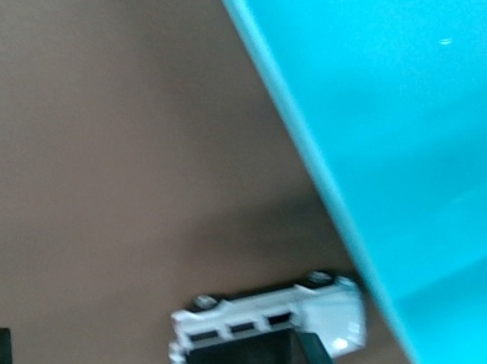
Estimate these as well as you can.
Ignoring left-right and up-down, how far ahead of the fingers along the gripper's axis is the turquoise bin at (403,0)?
Around 14.8 cm to go.
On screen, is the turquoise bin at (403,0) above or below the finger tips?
The turquoise bin at (403,0) appears above the finger tips in the frame.
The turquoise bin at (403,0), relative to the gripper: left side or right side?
Right, judging by the image.
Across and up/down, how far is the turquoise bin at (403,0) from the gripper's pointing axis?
You'd move 14.6 cm right and 14.7 cm up.
